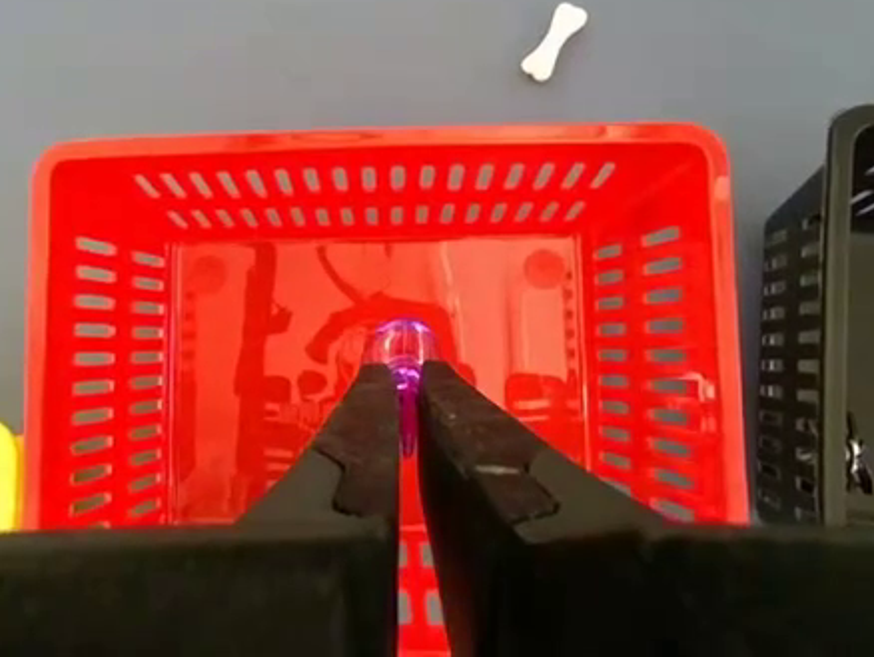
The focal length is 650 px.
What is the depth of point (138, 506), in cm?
17.7
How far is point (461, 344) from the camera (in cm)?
18.8
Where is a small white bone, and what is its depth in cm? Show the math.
Location: (567, 16)
Edges: (531, 75), (576, 7)
Span in pixels = sqrt((576 - 531)^2 + (75 - 7)^2) = 82 px
Actual span: about 2.5 cm
Distance = focal length * actual span / span in pixels = 650 * 2.5 / 82 = 19.8 cm
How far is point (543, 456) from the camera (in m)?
0.073
